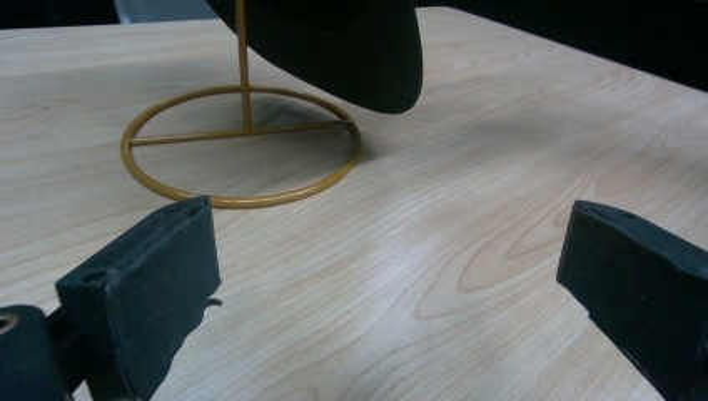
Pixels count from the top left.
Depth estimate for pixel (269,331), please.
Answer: Somewhere near 14.5 centimeters.
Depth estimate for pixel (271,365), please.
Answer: Somewhere near 13.4 centimeters.
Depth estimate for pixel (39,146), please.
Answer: Somewhere near 22.5 centimeters.
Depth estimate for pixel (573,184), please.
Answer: Somewhere near 25.3 centimeters.
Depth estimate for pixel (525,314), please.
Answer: Somewhere near 16.3 centimeters.
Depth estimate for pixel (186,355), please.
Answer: Somewhere near 13.4 centimeters.
